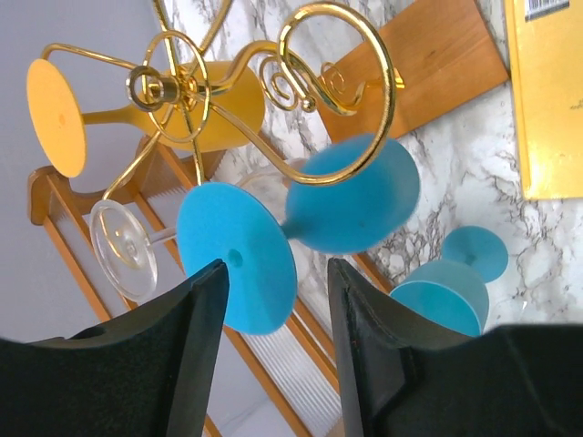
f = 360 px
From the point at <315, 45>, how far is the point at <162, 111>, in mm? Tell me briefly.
The point at <315, 45> and the point at <162, 111> sit about 336 mm from each other.
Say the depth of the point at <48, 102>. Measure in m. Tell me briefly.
The point at <48, 102> appears at a camera distance of 0.236 m.
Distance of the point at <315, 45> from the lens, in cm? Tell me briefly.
From the lens, the point at <315, 45> is about 48.1 cm away.
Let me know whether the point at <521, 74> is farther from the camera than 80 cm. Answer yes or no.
no
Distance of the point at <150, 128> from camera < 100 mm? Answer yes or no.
no
